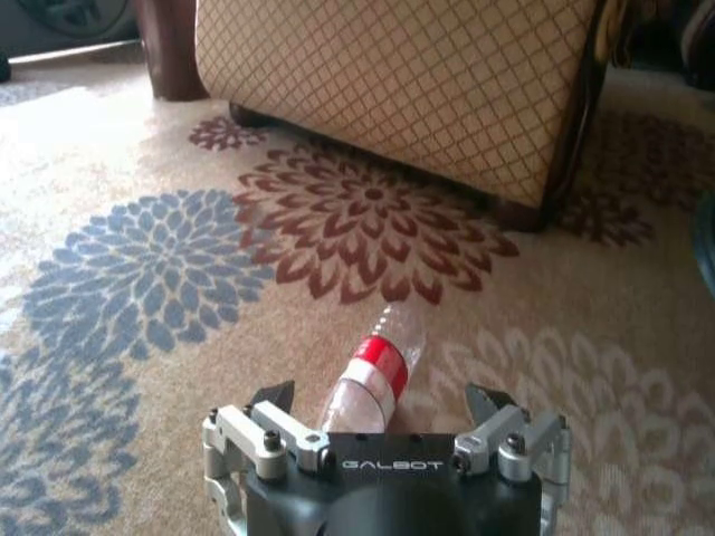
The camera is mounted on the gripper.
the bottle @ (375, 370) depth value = 0.376m.
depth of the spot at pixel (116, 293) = 0.534m.
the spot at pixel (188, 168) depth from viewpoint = 0.808m.
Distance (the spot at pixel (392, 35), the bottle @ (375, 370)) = 0.489m.
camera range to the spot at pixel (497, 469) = 0.120m.
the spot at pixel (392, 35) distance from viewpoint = 0.656m.
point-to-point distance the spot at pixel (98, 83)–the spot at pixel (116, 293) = 0.978m.
